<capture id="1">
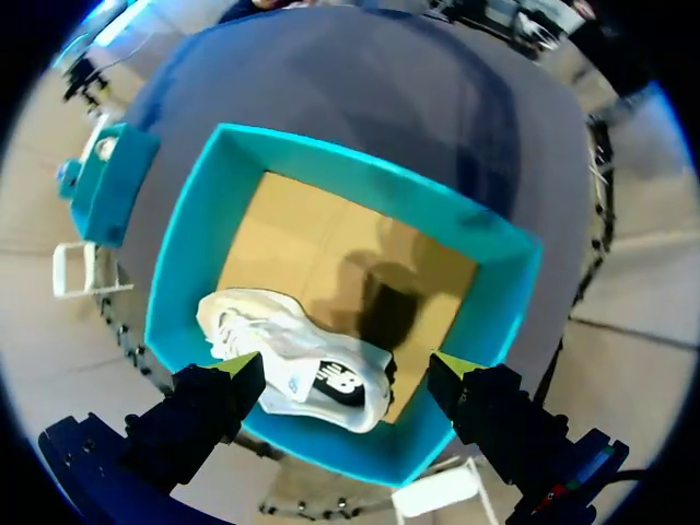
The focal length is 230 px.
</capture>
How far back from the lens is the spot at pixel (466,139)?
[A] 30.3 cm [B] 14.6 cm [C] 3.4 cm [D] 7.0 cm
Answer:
A
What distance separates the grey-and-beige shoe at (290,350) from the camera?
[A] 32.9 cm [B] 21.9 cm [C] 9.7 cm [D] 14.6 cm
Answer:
B
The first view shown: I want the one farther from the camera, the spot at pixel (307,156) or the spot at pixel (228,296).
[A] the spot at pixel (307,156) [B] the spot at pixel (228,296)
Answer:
B
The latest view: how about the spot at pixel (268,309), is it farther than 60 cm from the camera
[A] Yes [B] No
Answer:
B
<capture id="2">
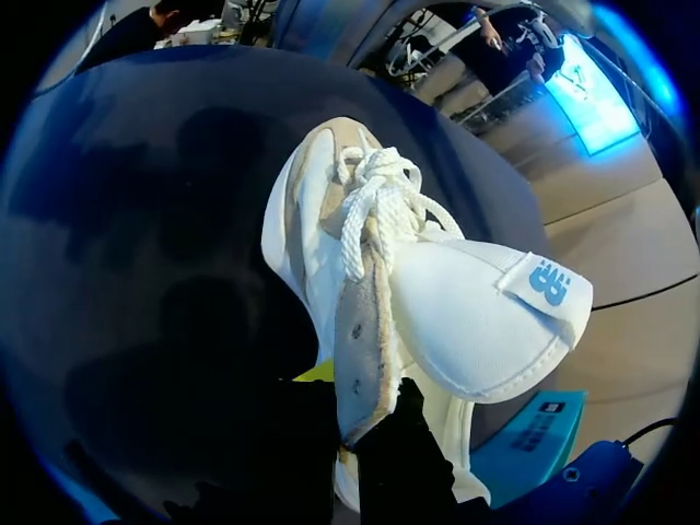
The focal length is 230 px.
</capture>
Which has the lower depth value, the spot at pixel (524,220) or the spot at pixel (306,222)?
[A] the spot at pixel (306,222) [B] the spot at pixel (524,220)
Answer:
A
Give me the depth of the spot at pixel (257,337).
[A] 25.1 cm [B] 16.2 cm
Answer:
B
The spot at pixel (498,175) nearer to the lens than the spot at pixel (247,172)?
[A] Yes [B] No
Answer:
B
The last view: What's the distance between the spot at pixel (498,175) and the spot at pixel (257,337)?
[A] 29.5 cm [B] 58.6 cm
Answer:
B
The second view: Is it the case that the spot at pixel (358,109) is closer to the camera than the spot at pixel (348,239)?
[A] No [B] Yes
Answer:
A
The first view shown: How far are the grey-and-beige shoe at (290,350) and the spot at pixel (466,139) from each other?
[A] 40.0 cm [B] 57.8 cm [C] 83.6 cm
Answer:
A
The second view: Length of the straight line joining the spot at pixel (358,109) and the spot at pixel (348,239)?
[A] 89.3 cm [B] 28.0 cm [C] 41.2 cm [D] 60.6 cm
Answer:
B
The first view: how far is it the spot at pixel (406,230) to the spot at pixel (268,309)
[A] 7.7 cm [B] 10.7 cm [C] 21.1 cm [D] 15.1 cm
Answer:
C
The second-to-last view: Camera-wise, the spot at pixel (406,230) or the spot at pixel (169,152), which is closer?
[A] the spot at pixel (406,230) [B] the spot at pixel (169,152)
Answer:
A
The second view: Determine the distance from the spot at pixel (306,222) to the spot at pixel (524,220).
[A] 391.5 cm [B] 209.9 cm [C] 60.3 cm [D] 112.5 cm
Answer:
C
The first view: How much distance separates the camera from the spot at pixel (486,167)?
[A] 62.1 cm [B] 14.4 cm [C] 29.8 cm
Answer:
C
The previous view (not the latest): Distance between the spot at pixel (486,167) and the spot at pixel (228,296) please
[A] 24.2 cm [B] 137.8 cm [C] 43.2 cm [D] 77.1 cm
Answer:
C
